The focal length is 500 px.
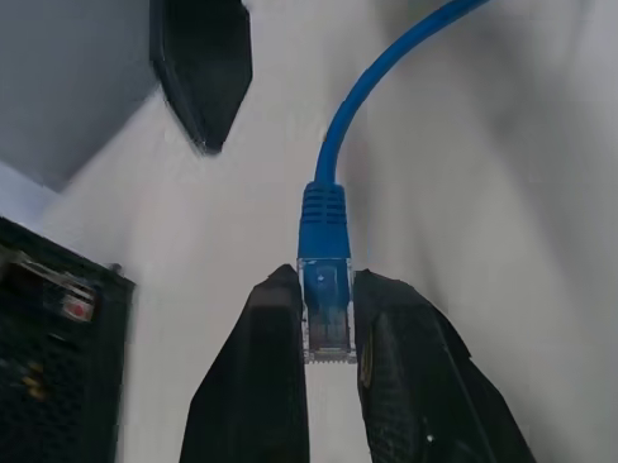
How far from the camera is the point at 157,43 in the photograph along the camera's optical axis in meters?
0.126

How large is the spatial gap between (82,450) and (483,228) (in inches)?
8.43

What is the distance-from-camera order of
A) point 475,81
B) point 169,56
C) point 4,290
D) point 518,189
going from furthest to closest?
point 4,290, point 475,81, point 518,189, point 169,56

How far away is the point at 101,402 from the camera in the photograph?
26.3 cm

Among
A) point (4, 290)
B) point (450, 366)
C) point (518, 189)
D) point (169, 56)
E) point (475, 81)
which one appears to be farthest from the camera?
point (4, 290)

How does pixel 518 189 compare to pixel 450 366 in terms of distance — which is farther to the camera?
pixel 518 189

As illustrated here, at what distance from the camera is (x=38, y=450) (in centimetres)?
22.1

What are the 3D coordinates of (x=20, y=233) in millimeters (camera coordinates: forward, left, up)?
(301, 179, -1)

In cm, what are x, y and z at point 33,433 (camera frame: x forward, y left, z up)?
(22.5, 12.9, -9.5)

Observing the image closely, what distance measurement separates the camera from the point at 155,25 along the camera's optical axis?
12.8cm

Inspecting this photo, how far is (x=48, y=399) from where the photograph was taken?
0.795ft

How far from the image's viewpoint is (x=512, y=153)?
6.53 inches

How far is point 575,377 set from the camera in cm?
11.8

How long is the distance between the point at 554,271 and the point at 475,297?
0.88 inches

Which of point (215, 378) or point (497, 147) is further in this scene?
point (497, 147)

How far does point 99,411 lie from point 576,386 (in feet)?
0.763

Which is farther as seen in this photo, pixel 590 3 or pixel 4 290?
pixel 4 290

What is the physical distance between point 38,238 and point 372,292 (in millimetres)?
288

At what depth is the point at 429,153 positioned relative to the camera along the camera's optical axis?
0.191 m

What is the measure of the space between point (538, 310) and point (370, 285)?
6.6 cm

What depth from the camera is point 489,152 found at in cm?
17.3

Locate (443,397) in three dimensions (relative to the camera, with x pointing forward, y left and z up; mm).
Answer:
(63, -17, -21)

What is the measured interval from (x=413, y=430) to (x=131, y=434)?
0.772 ft
